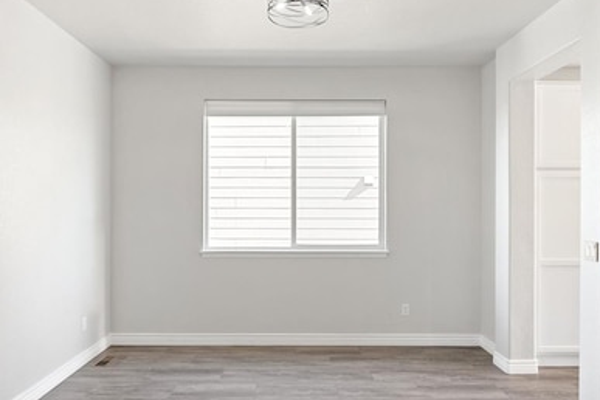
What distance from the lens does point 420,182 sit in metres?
5.77

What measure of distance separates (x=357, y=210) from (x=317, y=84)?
1246mm

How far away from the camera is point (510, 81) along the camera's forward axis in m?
4.83

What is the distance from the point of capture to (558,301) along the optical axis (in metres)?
4.99

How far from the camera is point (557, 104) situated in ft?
16.3

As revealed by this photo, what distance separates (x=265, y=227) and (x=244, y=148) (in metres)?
0.78

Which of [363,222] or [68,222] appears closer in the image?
[68,222]

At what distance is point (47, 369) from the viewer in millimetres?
4288

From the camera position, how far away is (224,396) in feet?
13.7

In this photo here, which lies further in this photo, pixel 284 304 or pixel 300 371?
pixel 284 304

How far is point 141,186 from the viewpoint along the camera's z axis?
5.76 meters

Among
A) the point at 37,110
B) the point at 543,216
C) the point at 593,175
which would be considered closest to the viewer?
the point at 593,175

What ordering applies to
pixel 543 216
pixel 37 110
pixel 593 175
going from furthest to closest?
pixel 543 216, pixel 37 110, pixel 593 175

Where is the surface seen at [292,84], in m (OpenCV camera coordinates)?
(-0.07, -1.09, 5.76)

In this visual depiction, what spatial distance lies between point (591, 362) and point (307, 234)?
9.54 ft

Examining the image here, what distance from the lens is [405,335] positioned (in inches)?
225

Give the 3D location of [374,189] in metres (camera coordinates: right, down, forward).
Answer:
(0.71, -0.10, 5.83)

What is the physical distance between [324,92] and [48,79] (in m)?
2.48

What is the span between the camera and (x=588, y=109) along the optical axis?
11.6 feet

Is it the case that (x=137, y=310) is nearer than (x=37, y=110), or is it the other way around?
(x=37, y=110)

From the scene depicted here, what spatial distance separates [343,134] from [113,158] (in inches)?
85.9

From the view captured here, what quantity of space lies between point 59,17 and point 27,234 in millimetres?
1541

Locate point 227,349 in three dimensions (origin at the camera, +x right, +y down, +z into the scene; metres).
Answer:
(-0.67, 1.37, 5.58)
